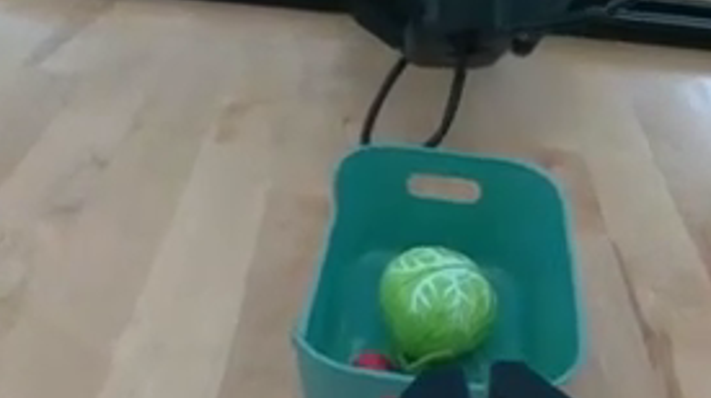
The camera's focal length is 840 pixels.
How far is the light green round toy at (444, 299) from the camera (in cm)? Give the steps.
Actual span: about 4.5 cm
Endpoints: (383, 319), (489, 286)
Span in the image = sqrt((489 - 383)^2 + (319 - 286)^2) = 111 px
Depth = focal length * actual span / span in the image = 840 * 4.5 / 111 = 34.1 cm
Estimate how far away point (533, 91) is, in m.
0.590
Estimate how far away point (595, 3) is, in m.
0.693
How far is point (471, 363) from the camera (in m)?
0.356
